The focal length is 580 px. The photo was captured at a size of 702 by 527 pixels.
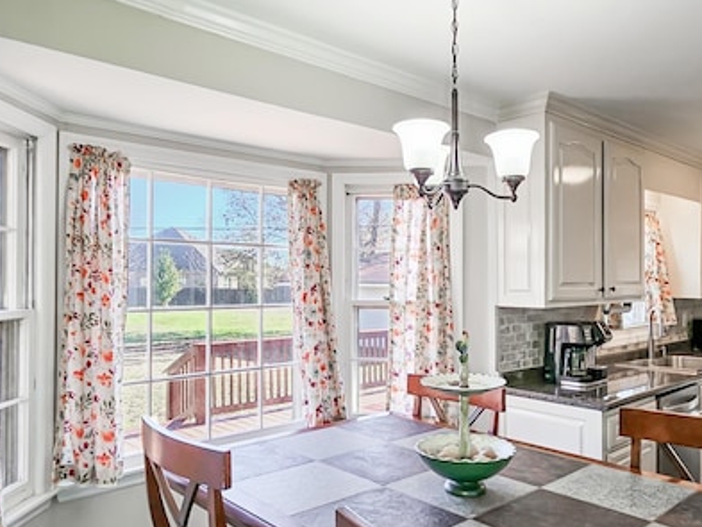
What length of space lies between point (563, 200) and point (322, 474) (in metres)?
1.94

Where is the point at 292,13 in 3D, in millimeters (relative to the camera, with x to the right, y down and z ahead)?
(-196, -860, 2059)

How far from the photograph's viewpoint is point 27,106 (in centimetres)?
229

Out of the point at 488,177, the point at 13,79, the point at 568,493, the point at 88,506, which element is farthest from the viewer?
the point at 488,177

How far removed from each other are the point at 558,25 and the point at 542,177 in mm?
941

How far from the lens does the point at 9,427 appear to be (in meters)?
2.38

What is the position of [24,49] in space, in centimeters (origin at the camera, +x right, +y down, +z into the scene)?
(-93, -62, 179)

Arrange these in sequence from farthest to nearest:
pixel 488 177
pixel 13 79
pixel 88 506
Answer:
1. pixel 488 177
2. pixel 88 506
3. pixel 13 79

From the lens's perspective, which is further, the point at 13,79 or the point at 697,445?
the point at 13,79

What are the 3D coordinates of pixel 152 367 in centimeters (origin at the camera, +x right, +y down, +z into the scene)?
(-92, 49, 282)

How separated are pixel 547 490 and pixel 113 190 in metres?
2.08

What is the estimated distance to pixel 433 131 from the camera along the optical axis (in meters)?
1.64

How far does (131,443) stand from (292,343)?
0.92m

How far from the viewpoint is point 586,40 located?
86.0 inches

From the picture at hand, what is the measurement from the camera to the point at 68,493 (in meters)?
2.46

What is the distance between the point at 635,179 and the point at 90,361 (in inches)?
122

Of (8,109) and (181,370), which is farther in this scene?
(181,370)

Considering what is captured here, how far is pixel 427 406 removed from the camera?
326 cm

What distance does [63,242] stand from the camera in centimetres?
250

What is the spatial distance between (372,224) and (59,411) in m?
1.76

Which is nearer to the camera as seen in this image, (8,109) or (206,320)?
(8,109)

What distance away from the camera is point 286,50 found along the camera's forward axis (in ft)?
7.39

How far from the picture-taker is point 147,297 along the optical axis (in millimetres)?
2813
